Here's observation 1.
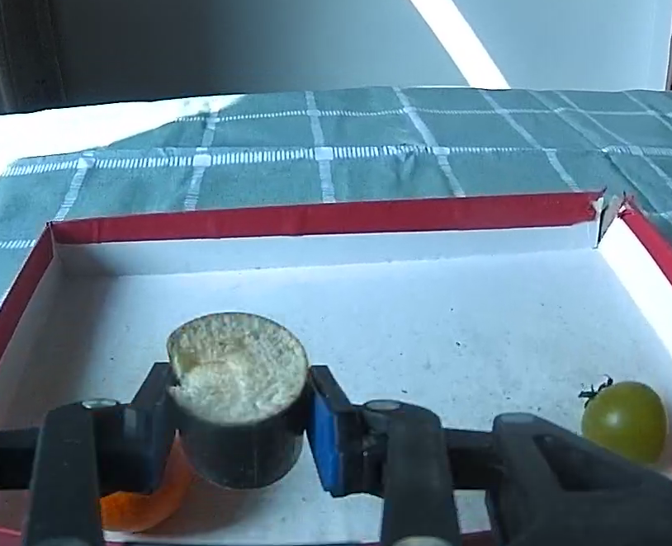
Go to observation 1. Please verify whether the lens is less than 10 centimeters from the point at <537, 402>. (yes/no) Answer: no
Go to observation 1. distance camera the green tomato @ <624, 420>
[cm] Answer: 20.3 centimeters
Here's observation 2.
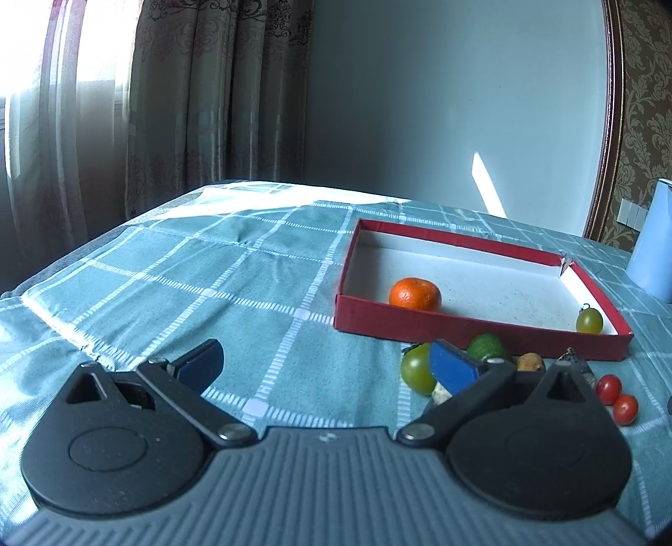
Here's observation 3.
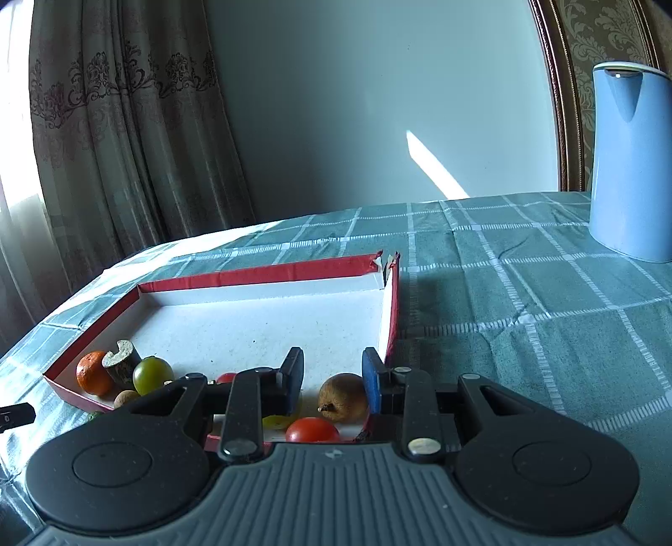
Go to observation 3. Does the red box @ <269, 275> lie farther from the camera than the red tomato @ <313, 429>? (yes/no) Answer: yes
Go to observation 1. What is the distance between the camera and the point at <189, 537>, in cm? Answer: 19.1 centimeters
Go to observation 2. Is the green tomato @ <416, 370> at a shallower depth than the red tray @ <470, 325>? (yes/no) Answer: yes
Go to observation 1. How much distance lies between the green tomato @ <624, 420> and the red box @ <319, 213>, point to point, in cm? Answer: 18.2 centimeters
